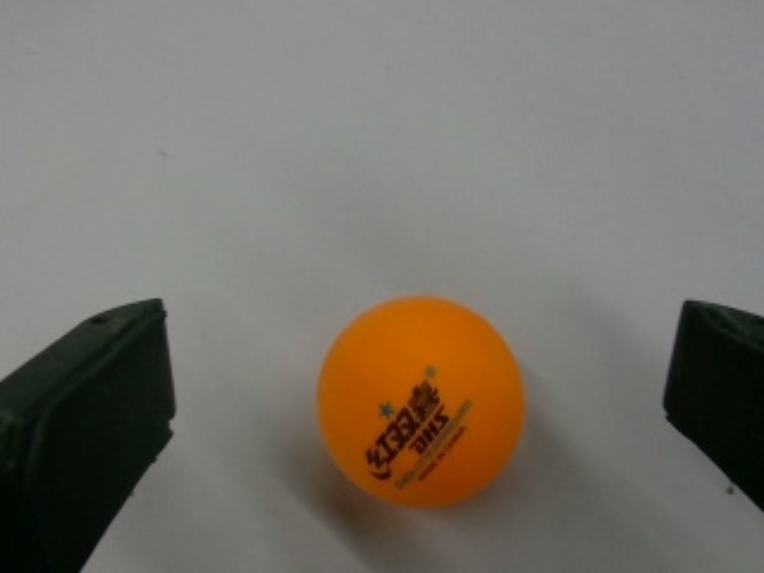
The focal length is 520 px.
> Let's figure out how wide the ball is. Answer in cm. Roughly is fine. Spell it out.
Four centimetres
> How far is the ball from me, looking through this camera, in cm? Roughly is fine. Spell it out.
Eight centimetres
